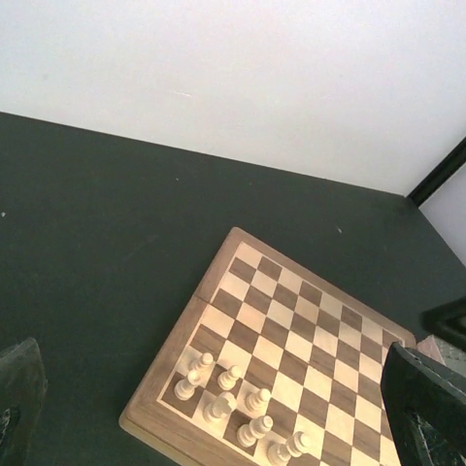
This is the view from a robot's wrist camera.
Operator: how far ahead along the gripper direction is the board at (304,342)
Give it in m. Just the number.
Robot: 0.256
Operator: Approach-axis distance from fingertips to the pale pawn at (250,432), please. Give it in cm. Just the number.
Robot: 13.5
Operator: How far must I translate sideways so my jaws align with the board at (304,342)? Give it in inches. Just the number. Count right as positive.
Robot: 3.8
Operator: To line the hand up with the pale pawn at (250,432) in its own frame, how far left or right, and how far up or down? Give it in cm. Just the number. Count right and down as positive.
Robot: (2.8, 20.2)
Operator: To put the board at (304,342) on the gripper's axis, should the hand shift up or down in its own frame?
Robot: down
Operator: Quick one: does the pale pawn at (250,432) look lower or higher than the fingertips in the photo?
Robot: lower
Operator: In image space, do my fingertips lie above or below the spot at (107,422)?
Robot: above
